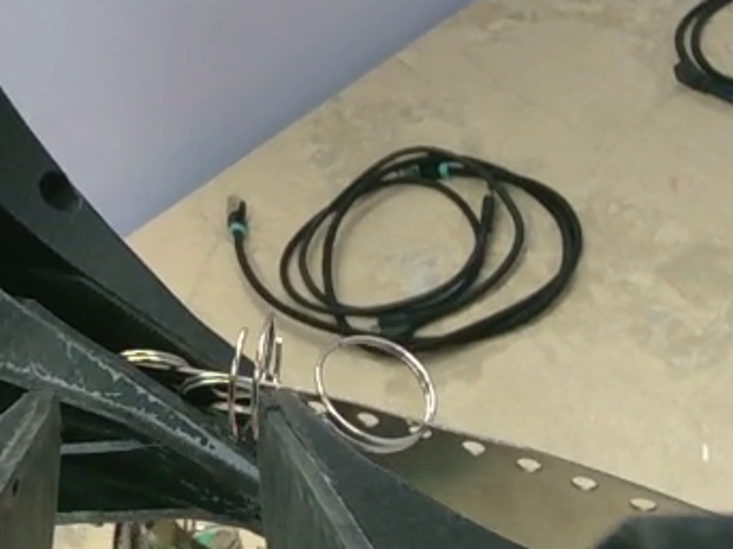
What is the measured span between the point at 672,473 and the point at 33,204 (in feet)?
1.325

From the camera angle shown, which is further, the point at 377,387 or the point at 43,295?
the point at 377,387

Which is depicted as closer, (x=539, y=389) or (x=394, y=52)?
(x=539, y=389)

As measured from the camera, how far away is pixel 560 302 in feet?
1.940

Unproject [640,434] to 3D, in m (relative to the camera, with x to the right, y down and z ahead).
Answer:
(0.136, 0.081, 0.521)

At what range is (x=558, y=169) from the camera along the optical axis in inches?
26.36

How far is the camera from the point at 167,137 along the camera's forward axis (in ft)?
2.495

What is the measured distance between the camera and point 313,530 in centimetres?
9.2

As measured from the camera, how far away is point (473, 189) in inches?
26.59

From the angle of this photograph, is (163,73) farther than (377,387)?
Yes

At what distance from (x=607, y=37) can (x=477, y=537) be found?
0.720 m

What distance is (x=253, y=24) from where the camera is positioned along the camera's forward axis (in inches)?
29.83

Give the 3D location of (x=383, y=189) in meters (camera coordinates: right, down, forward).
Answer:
(0.010, -0.064, 0.702)

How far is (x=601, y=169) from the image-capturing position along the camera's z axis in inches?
25.94

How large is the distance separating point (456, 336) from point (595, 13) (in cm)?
34.1

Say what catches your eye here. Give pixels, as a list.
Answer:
- split rings [253, 379]
- keyring [424, 398]

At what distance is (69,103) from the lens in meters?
0.694

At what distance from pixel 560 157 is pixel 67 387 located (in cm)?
55.0
